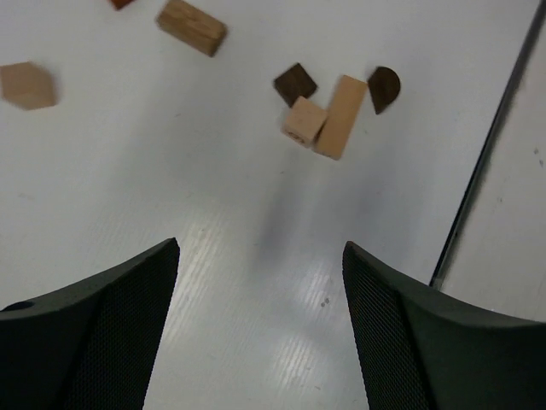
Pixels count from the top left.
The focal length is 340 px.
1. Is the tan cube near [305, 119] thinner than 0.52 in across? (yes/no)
No.
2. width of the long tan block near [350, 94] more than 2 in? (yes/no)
No.
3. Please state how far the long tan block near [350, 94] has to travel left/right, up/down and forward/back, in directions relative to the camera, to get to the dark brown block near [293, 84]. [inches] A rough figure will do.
left by 2, then up by 0, then forward by 0
